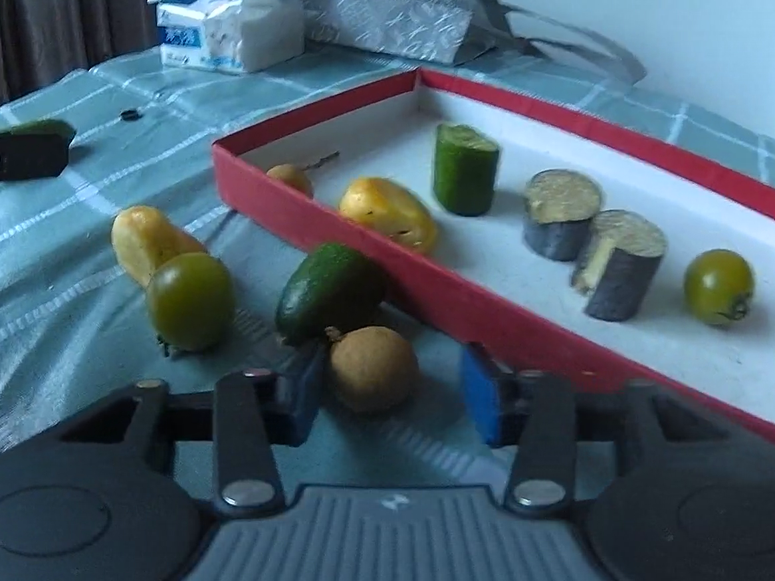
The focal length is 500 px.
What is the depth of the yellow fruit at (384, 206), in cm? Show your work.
Real span ≈ 4.4 cm
Endpoints: (347, 188), (437, 232)
Apparent span = sqrt((437 - 347)^2 + (232 - 188)^2) = 100 px
Depth = focal length * real span / apparent span = 500 * 4.4 / 100 = 22.0 cm
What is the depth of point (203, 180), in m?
0.270
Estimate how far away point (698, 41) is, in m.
0.548
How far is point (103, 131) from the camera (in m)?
0.333
